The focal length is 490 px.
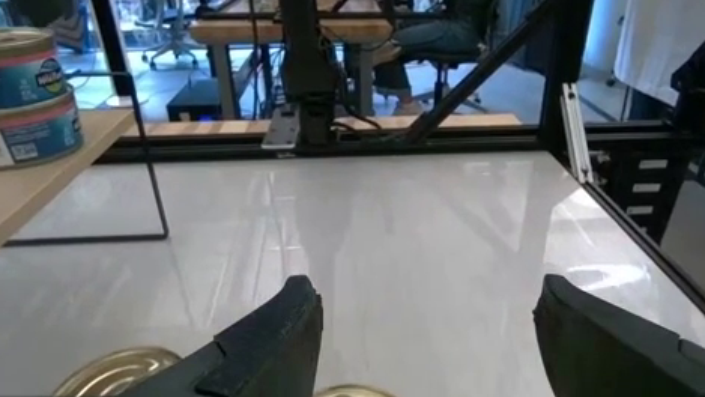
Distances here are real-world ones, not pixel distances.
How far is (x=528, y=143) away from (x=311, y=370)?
724 mm

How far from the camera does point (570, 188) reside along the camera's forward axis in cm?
63.9

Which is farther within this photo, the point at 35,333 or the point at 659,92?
the point at 659,92

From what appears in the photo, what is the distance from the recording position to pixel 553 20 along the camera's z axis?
0.67 metres

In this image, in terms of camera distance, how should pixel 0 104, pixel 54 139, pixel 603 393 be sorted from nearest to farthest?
pixel 603 393 → pixel 0 104 → pixel 54 139

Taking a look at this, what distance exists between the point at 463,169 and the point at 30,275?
537 millimetres

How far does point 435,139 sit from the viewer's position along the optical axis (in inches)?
29.96

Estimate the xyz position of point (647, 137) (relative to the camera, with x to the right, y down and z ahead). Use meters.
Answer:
(0.461, -0.096, 0.735)

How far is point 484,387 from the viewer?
0.35 metres

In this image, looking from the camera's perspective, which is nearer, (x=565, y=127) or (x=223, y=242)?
(x=223, y=242)

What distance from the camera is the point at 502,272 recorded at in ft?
1.58

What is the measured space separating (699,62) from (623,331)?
0.83 meters

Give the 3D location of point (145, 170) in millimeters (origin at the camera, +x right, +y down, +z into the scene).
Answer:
(-299, -40, 724)

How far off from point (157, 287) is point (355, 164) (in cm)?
33.9

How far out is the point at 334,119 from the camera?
744 mm

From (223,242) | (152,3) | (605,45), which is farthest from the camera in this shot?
(152,3)

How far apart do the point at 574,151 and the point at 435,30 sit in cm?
173.8

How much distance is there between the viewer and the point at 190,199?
643 mm

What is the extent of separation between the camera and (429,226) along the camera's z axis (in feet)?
1.85

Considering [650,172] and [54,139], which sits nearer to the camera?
[54,139]

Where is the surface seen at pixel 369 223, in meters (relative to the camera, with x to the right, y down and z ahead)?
(0.020, 0.030, 0.574)

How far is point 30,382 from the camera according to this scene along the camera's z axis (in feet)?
1.25

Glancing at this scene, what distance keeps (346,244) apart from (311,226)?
0.06 meters
